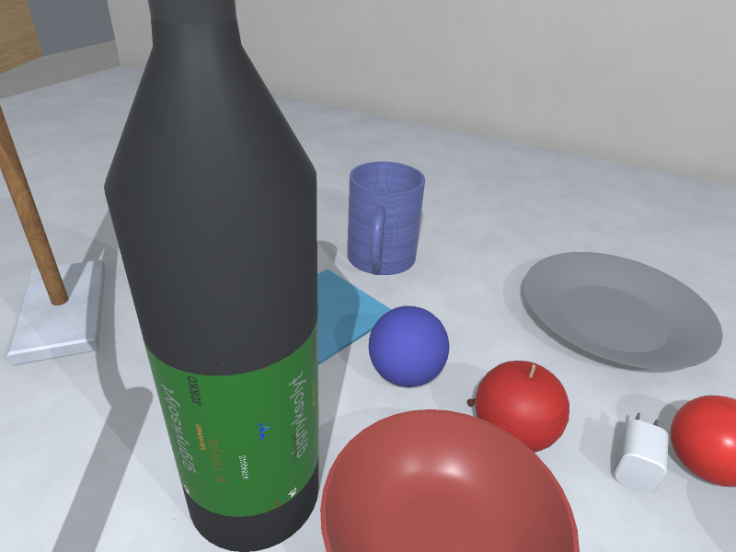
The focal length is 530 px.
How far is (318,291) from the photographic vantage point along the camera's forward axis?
542 millimetres

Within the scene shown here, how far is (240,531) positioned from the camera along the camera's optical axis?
12.32 inches

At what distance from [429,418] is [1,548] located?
0.279m

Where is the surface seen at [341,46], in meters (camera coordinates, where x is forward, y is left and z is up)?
(0.969, 0.048, 0.422)

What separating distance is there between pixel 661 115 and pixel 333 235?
0.559m

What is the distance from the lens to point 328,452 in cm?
38.9

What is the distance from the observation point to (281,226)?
0.209 metres

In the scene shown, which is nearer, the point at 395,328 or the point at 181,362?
the point at 181,362

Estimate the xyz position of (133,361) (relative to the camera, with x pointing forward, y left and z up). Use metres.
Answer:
(0.454, 0.202, -0.073)

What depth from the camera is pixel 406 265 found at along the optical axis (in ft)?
1.908

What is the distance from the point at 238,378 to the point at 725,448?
12.80 inches

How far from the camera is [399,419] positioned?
36.8 cm

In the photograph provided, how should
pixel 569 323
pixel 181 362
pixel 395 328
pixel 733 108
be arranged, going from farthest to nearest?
pixel 733 108 → pixel 569 323 → pixel 395 328 → pixel 181 362

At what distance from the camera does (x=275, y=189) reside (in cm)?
20.4

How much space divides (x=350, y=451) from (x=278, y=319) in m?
0.151

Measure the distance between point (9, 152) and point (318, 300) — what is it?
284 mm

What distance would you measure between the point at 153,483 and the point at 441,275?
0.348 meters

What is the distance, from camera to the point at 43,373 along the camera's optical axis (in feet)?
1.435

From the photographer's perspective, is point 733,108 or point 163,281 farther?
point 733,108

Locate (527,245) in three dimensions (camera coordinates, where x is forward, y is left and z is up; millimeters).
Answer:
(644, -195, 38)

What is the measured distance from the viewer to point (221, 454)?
0.270 meters

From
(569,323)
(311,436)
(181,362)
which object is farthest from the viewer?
(569,323)

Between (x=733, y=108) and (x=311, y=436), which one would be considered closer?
(x=311, y=436)
